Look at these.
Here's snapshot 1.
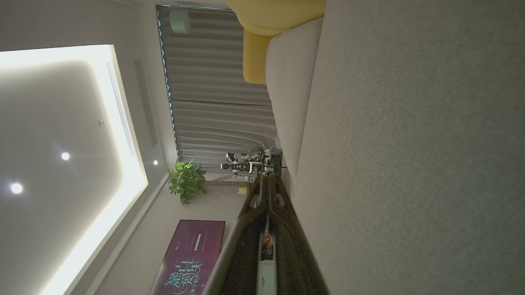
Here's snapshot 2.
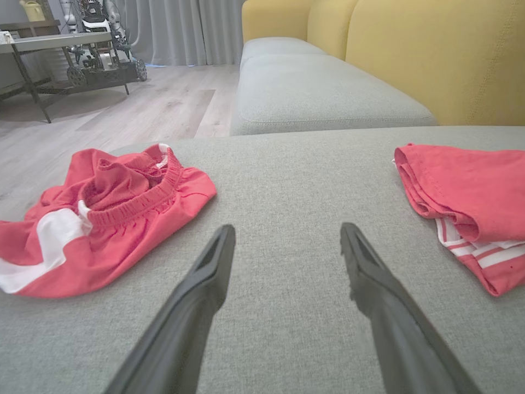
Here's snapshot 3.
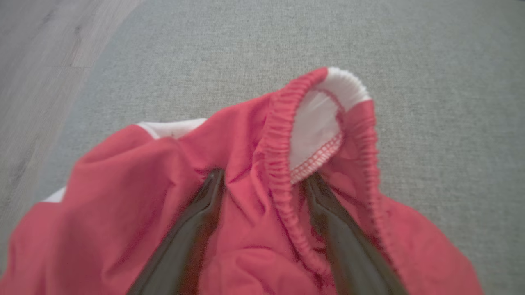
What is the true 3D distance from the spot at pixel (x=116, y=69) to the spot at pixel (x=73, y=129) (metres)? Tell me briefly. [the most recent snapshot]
Close to 0.05 m.

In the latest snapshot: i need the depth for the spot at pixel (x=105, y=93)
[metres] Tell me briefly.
About 0.14 m.

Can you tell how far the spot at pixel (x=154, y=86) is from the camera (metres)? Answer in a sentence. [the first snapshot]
I'd estimate 3.58 m.

